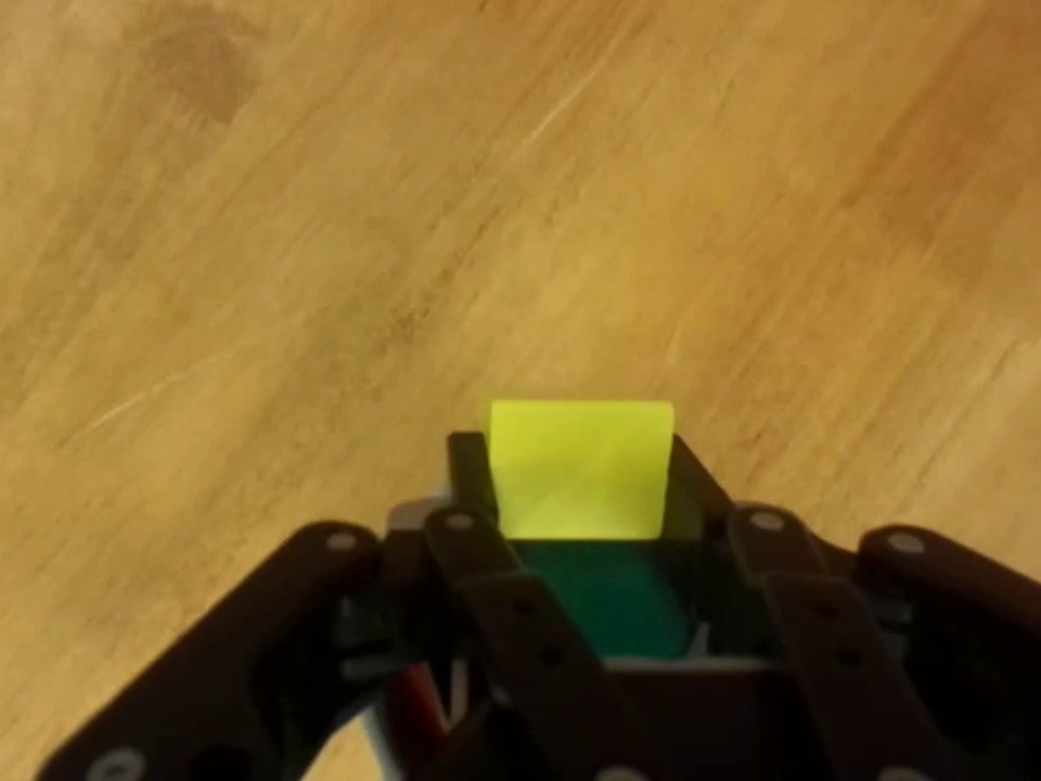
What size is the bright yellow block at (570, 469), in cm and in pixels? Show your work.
True span ~ 3.4 cm
Edge pixels: (491, 469), (667, 471)
Apparent span = sqrt((667 - 491)**2 + (471 - 469)**2) = 176 px
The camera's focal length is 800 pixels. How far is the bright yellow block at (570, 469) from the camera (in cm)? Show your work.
Distance from the camera = focal length * true span / apparent span = 800 * 3.4 / 176 = 15.5 cm
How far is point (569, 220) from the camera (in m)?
0.229
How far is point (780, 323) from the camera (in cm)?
23.1
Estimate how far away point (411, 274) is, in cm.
22.7
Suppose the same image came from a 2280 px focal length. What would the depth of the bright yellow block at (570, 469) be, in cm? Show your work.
Distance from the camera = focal length * true span / apparent span = 2280 * 3.4 / 176 = 44.0 cm
